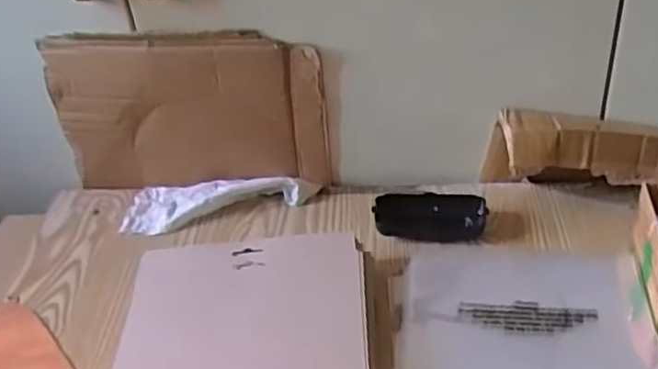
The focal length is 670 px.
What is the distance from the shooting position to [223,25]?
663 millimetres

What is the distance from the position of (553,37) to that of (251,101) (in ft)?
1.096

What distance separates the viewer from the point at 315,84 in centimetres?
68.7

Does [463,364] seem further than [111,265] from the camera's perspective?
No

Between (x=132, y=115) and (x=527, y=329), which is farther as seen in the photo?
(x=132, y=115)

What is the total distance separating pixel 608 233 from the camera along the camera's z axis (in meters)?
0.645

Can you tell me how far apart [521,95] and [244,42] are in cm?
32.0

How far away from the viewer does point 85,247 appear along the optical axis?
2.326 ft

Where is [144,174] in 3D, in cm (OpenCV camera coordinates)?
(-20.9, -1.1, 77.9)

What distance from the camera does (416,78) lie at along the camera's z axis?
804 millimetres

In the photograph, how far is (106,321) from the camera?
622 mm

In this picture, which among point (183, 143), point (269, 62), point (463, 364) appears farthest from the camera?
point (183, 143)

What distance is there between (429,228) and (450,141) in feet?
0.582

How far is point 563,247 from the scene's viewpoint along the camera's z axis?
0.640m

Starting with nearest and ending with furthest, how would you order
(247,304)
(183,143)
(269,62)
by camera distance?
(247,304), (269,62), (183,143)

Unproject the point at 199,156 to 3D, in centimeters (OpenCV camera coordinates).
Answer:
(-14.3, -3.1, 76.0)

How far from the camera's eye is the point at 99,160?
30.28 inches

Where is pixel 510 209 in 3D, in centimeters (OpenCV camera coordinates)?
(18.8, 2.6, 68.9)

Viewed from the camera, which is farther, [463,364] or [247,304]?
[247,304]

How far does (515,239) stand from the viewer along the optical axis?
658 mm

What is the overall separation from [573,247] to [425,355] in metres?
0.203

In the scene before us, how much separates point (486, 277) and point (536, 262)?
0.055 m

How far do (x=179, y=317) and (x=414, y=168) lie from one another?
377mm
